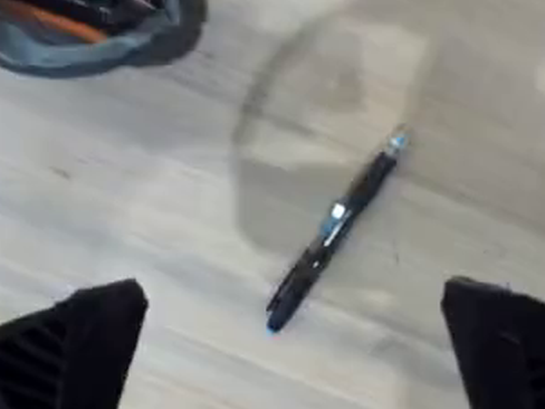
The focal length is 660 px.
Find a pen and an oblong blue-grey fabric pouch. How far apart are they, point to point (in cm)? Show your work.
Pen: at (314, 259), depth ≈ 38.9 cm
Oblong blue-grey fabric pouch: at (20, 46), depth ≈ 29.8 cm
Gap in the image plane ≈ 16.7 cm
Depth gap = 38.9 - 29.8 = 9.1 cm
Straight-line distance = √(gap in the image plane² + depth gap²) = √(16.7² + 9.1²) = 19.0 cm
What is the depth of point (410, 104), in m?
0.361
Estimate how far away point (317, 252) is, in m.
0.388
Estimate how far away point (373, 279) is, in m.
0.396
